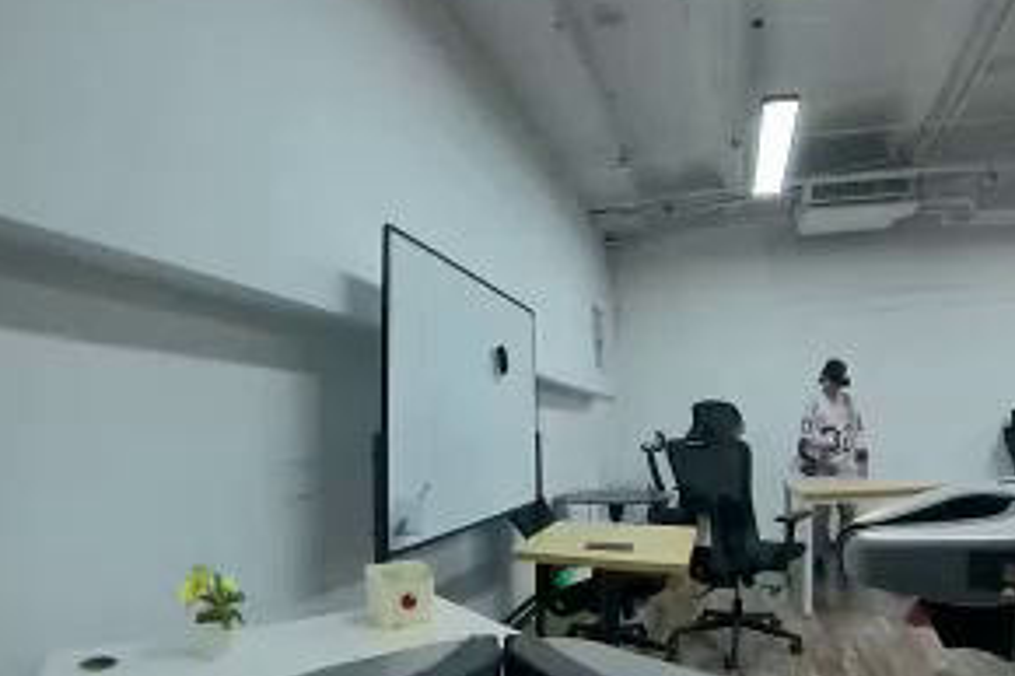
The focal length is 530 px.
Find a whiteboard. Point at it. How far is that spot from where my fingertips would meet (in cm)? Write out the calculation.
Where the fingertips would meet: pixel (530, 616), depth ≈ 11.0 cm
Whiteboard: pixel (460, 390), depth ≈ 176.1 cm
Ahead = object depth - fingertip depth = 176.1 - 11.0 = 165.1 cm
Right of the fingertips ≈ -12.1 cm
Down from the fingertips ≈ 0.3 cm
Distance = sqrt(ahead^2 + right^2 + down^2) = sqrt(165.1^2 + (-12.1)^2 + 0.3^2) = 165.5 cm
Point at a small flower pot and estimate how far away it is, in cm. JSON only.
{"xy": [211, 600], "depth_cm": 77.1}
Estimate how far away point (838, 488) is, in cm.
294.9
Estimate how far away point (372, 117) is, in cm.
165.0
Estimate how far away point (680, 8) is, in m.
2.477
